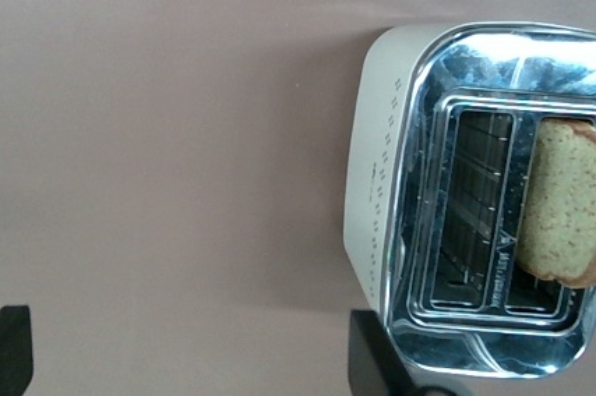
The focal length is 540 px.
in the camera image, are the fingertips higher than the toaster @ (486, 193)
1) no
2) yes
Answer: 1) no
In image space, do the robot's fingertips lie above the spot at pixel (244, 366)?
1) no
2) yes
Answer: 2) yes
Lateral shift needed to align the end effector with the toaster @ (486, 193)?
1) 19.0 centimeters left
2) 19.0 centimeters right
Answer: 2) 19.0 centimeters right
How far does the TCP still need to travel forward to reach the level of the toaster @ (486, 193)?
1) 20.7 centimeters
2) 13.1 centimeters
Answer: 1) 20.7 centimeters
